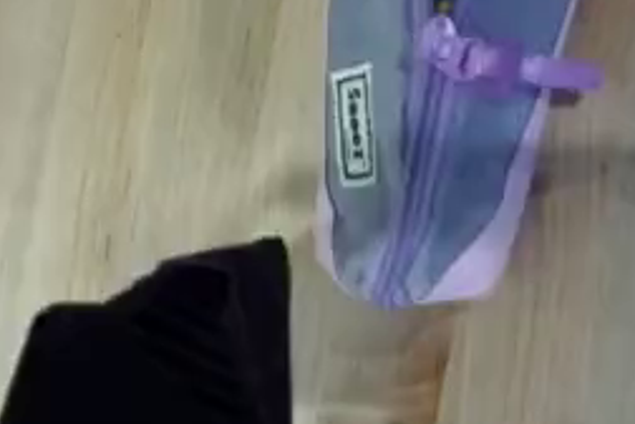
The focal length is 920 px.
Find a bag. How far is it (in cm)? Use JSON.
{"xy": [447, 71], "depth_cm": 25.5}
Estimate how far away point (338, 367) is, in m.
0.359
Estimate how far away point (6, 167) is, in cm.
40.0
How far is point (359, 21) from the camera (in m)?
0.294
